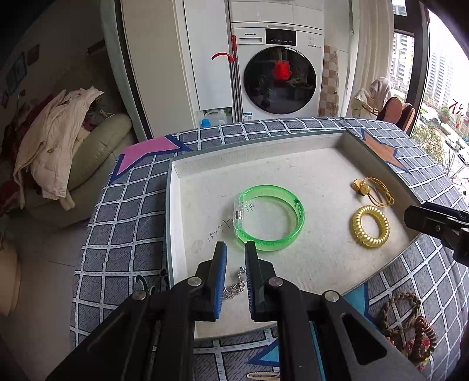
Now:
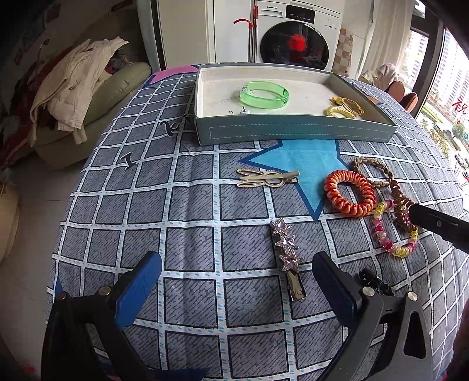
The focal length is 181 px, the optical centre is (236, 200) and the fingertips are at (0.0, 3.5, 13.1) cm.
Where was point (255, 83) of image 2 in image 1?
[253, 188]
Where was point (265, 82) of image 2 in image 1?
[266, 181]
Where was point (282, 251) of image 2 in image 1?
out of view
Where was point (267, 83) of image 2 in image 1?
[270, 186]
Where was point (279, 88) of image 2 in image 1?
[289, 195]
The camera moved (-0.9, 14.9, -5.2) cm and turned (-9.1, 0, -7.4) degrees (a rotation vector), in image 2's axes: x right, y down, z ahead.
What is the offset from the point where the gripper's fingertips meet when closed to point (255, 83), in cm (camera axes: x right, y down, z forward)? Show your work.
In image 1: (253, 188)
Lens distortion: too large to triangulate
Depth ≈ 24.3 cm
Right of the camera ≈ 3.0 cm
Down from the camera ≈ -18.7 cm
Offset = (right, down, depth) - fingertips = (3.0, -18.7, 24.3) - (0.0, 3.5, 13.1) = (3.0, -22.2, 11.2) cm
Would closing now pinch that exact spot? no
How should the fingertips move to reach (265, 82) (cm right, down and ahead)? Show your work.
In image 1: (266, 181)
Lens distortion: too large to triangulate
Depth ≈ 24.2 cm
Right of the camera ≈ 4.6 cm
Down from the camera ≈ -18.9 cm
Offset = (right, down, depth) - fingertips = (4.6, -18.9, 24.2) - (0.0, 3.5, 13.1) = (4.6, -22.4, 11.1) cm
Would closing now pinch that exact spot? no
